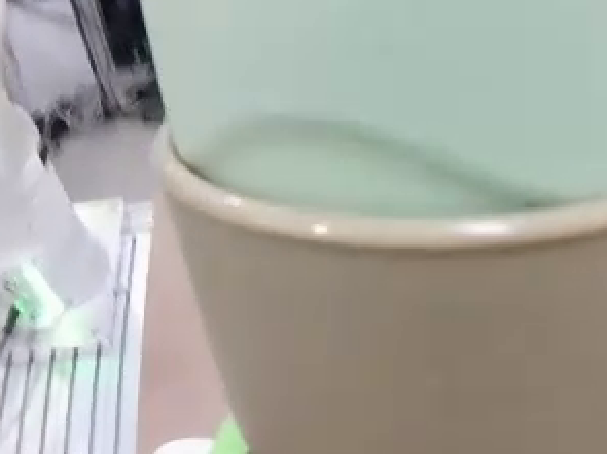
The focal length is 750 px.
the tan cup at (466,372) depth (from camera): 67 millimetres.
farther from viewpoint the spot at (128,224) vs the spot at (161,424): The spot at (128,224).
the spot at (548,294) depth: 62 millimetres.
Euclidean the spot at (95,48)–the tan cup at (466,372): 2411 millimetres.
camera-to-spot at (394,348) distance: 67 millimetres.
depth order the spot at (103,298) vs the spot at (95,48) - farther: The spot at (95,48).
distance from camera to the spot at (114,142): 2348 millimetres.
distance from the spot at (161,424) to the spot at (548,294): 584 millimetres.
